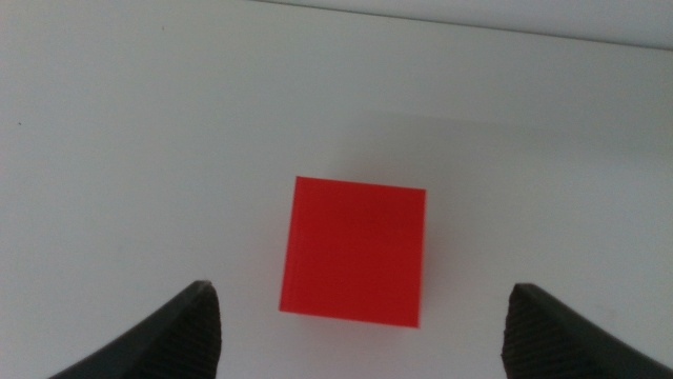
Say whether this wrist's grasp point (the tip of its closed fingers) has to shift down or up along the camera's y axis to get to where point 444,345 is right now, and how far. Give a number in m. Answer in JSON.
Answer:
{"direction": "down", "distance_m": 0.040}

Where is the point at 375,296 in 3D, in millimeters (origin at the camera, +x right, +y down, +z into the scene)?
(14, 39, 170)

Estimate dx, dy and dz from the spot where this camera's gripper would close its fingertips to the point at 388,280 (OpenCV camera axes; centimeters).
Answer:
(1.2, 0.2, 5.3)

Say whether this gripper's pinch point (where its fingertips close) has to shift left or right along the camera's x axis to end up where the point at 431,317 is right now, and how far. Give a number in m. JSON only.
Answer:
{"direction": "right", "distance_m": 0.037}

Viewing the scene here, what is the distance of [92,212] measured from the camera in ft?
0.761

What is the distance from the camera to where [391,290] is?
17.1cm

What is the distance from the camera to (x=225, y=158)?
0.235 m

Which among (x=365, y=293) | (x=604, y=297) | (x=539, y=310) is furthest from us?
(x=604, y=297)

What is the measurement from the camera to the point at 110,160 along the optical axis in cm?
23.7

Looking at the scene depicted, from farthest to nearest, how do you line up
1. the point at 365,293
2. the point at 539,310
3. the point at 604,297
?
the point at 604,297 → the point at 365,293 → the point at 539,310

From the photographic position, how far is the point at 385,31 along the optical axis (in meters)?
0.248

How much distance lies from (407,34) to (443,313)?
14.1 centimetres

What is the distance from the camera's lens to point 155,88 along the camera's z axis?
0.245 meters

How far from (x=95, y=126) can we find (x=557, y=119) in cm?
23.1

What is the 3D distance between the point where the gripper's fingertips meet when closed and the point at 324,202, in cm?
6.6

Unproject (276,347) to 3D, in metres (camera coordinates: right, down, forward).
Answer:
(-0.027, 0.072, 0.215)

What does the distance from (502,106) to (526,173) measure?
0.035 metres

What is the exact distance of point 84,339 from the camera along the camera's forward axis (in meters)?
0.220

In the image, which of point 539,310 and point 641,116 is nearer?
point 539,310

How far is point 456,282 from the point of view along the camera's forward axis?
0.729 feet

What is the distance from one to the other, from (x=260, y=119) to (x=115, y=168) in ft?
0.247

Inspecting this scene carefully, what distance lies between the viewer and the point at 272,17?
0.252 m

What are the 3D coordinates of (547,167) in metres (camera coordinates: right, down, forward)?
(0.103, -0.010, 0.233)

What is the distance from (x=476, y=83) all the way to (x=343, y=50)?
70mm

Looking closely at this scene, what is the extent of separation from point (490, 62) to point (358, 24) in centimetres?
7.1

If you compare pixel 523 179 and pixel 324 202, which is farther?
pixel 523 179
